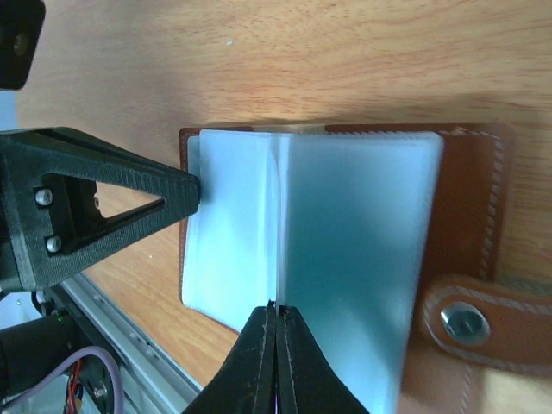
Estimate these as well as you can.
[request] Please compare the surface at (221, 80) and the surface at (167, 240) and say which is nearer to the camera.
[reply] The surface at (221, 80) is nearer the lens.
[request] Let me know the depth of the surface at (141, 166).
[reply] 15.4cm.
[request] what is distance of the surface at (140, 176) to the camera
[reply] That's 15.1cm.
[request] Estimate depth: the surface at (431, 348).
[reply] About 10.2cm from the camera.
